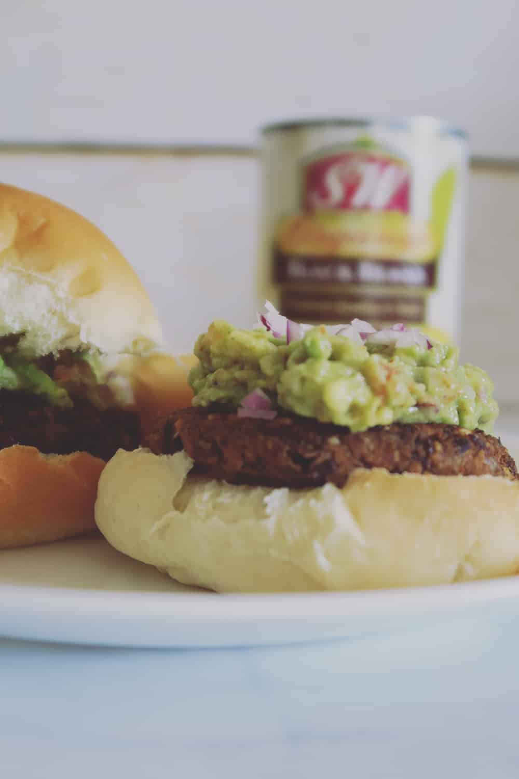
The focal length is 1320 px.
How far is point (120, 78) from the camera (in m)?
0.569
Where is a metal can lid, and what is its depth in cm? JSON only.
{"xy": [366, 121], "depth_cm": 47.9}
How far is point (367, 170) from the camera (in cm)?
48.4
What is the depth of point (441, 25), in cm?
57.5
